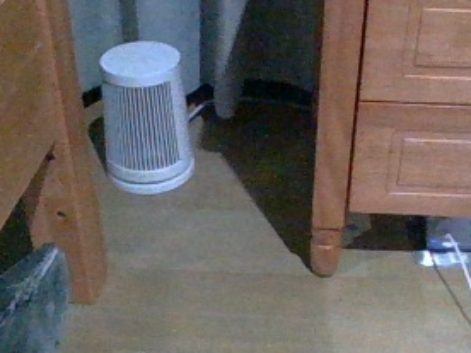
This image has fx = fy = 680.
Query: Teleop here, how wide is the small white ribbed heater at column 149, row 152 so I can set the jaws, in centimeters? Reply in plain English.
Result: The estimated width of the small white ribbed heater at column 149, row 152 is 11.1 centimeters.
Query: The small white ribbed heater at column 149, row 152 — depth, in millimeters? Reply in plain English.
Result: The small white ribbed heater at column 149, row 152 lies at roughly 962 millimeters from the camera.
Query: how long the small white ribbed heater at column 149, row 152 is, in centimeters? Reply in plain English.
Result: The true length of the small white ribbed heater at column 149, row 152, not its pixel size, is 21.7 centimeters.
